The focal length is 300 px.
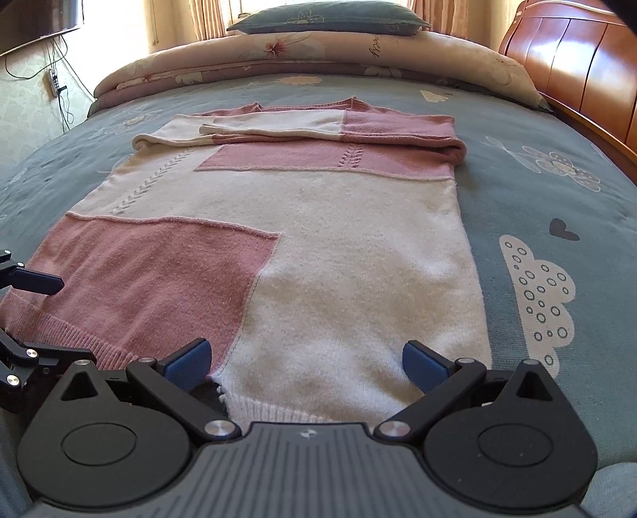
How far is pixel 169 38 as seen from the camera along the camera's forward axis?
187.3 cm

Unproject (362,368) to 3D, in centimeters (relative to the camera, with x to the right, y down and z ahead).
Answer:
(2.7, 4.8, 14.5)

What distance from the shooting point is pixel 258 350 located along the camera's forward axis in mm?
155

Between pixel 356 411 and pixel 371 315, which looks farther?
pixel 371 315

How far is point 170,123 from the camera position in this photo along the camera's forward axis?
449 millimetres

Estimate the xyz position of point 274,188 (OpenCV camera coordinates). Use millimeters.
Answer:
(-32, -80, 267)

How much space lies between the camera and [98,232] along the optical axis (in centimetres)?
24.6

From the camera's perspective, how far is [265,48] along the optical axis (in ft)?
2.59

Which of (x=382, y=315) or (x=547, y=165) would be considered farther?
(x=547, y=165)

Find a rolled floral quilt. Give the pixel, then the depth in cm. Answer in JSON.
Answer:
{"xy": [318, 52], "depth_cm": 76.7}

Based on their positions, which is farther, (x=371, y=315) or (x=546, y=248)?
(x=546, y=248)

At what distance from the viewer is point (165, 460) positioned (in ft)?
0.15

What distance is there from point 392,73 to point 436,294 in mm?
933

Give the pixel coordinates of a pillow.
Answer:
(327, 15)

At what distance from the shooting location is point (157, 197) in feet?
0.92

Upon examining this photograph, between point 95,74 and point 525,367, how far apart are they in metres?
2.49

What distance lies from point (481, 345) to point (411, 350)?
56 mm

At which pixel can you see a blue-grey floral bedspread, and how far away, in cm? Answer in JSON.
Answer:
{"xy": [537, 199], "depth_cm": 25.4}

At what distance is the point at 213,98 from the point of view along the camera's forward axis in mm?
629

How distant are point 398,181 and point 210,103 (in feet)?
1.83
